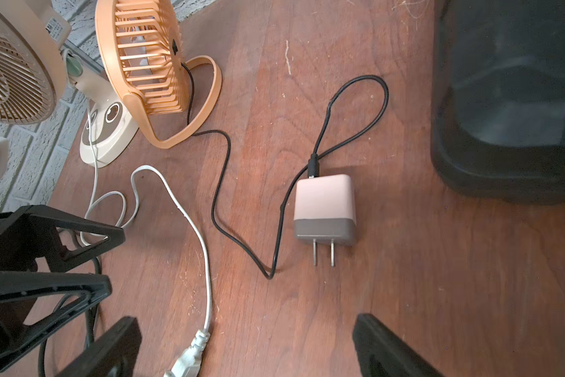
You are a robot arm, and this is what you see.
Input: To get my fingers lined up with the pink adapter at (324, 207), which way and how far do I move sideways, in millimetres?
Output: 52 mm to the right
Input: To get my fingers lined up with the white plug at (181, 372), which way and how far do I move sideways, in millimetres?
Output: 57 mm to the left
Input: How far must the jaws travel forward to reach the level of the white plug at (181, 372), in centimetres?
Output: 4.8 cm
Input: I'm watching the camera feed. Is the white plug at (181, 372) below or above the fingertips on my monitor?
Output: below
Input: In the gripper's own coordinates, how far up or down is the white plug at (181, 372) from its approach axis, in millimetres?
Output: 120 mm down
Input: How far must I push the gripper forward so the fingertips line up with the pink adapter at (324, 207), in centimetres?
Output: 7.8 cm
